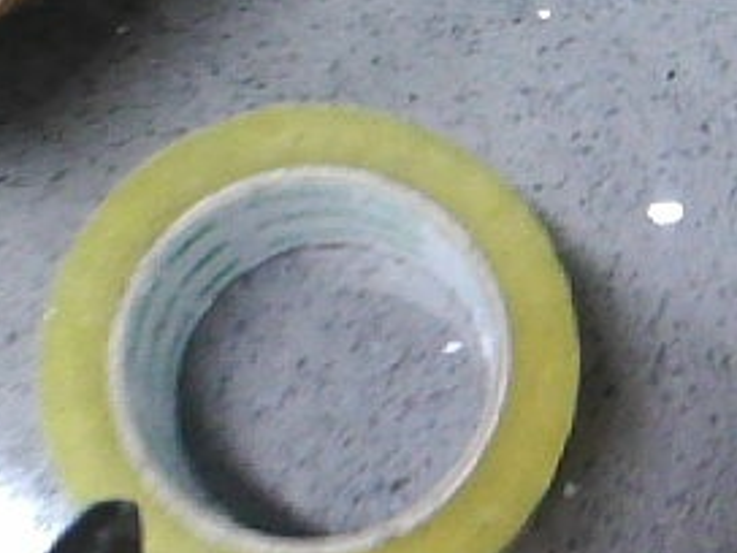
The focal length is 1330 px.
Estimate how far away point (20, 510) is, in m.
0.311
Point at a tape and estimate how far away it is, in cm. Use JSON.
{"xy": [266, 185], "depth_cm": 28.5}
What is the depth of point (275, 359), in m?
0.322
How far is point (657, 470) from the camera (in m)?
0.310
